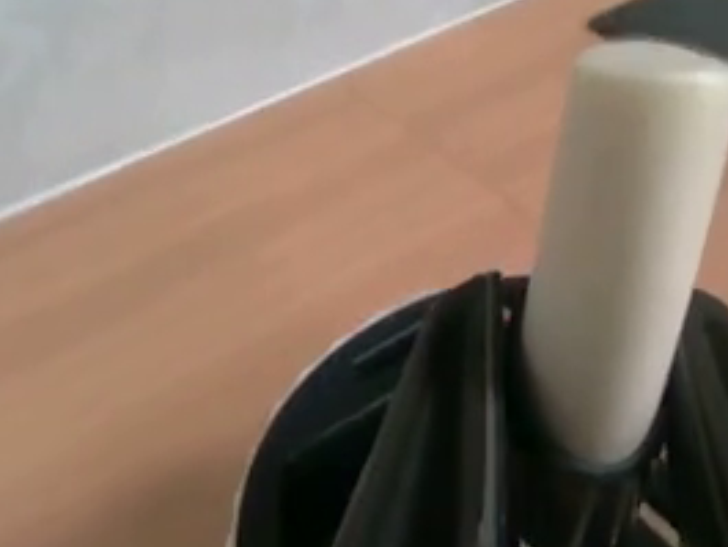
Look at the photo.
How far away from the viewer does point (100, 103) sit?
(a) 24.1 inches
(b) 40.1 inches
(a) 24.1 inches
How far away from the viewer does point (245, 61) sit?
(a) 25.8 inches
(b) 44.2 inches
(a) 25.8 inches
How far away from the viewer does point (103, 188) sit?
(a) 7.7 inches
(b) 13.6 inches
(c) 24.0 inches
(c) 24.0 inches
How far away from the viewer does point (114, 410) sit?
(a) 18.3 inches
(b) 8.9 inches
(a) 18.3 inches
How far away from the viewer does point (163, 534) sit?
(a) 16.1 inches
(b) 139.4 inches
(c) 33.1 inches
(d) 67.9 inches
(a) 16.1 inches
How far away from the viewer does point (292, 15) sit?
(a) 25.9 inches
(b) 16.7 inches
(a) 25.9 inches
